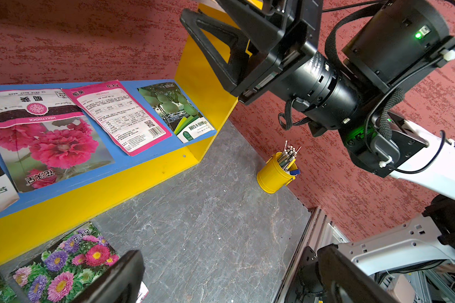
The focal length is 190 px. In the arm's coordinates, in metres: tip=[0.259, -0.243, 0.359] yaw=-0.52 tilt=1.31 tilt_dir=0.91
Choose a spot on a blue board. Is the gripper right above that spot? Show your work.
Blue board: pixel (36, 196)
Where the gripper would land: below the image
Error right in the image ≈ -0.167 m
Error up in the image ≈ 0.098 m
Image right, in the arm's axes = (cos(yaw), sin(yaw)) = (cos(-0.52), sin(-0.52)) = (0.868, -0.497)
Image up, in the arm's axes = (-sin(yaw), cos(yaw)) = (0.497, 0.868)
Move = error right * image right + error up * image up = -0.167 * (0.868, -0.497) + 0.098 * (0.497, 0.868) = (-0.096, 0.168) m
New position = tip + move = (0.259, -0.243) + (-0.096, 0.168) = (0.163, -0.075) m
Length of the move = sqrt((-0.096)^2 + 0.168^2) = 0.193 m
Lined up (within 0.02 m)? 0.193 >= 0.02, so no
